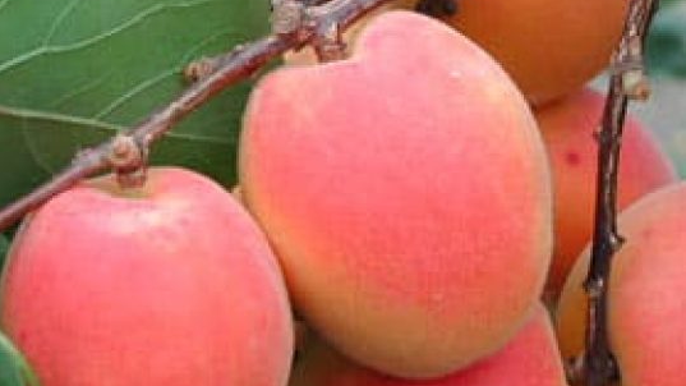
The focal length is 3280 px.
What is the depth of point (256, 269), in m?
0.456
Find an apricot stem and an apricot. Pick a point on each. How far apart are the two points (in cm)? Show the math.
Apricot stem: at (611, 155), depth ≈ 50.7 cm
Apricot: at (401, 196), depth ≈ 46.3 cm
Difference in the image plane ≈ 3.4 cm
Depth difference = 50.7 - 46.3 = 4.4 cm
Distance = √(difference in the image plane² + depth difference²) = √(3.4² + 4.4²) = 5.6 cm
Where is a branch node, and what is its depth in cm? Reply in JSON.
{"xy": [282, 4], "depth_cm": 48.3}
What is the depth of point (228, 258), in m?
0.453
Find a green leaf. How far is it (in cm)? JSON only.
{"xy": [79, 45], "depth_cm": 48.3}
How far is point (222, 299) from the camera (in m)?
0.450
